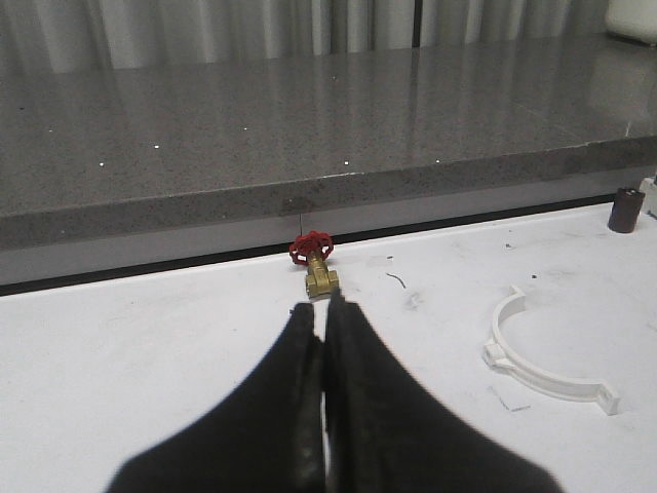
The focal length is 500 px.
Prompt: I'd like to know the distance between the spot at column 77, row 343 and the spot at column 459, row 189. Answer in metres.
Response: 0.457 metres

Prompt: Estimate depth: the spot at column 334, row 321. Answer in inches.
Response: 4.5 inches

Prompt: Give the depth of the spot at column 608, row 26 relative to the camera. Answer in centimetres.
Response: 118.5 centimetres

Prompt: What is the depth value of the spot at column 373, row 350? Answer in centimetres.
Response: 9.7 centimetres

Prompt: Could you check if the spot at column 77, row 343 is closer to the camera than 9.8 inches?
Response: no

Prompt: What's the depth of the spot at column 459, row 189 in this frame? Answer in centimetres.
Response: 62.9 centimetres

